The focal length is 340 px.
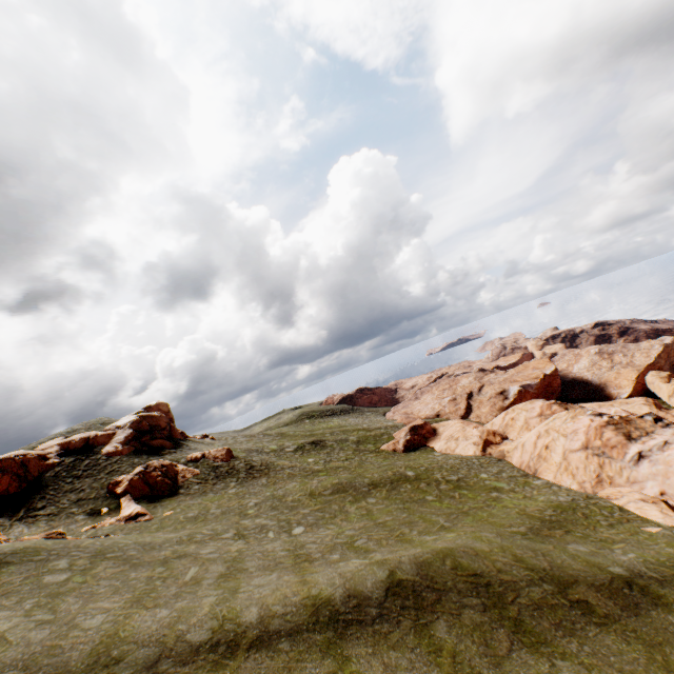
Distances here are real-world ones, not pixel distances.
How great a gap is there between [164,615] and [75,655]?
8.25ft

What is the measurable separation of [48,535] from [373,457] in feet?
112

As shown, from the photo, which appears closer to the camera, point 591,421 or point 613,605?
point 613,605

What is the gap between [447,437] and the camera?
4884 cm

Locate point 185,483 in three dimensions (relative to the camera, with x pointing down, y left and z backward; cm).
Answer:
(1550, 1595, -3556)

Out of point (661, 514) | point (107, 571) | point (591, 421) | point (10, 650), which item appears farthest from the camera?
point (591, 421)

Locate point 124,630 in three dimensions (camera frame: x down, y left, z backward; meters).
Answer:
(9.55, 6.91, -10.97)

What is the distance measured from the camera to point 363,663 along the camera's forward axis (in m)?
10.1

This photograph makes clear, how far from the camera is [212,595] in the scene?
13062 millimetres

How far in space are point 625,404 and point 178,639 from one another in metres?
60.9

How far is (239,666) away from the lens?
9766 millimetres

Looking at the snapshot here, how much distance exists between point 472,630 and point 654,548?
45.2 feet

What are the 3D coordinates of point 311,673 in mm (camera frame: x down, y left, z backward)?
(9657, 741, -9672)

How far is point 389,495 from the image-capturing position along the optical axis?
30266 mm

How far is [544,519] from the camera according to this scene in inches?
875

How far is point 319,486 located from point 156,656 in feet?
80.9

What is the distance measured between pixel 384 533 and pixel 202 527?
14049 mm

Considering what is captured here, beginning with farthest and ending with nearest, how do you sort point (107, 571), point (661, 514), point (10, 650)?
point (661, 514) > point (107, 571) > point (10, 650)

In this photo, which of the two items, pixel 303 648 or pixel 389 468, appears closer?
pixel 303 648

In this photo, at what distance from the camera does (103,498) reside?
32656mm

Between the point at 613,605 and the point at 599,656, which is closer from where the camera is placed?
the point at 599,656

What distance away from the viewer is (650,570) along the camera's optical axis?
15.4 metres

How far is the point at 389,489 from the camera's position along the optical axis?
31.7 meters
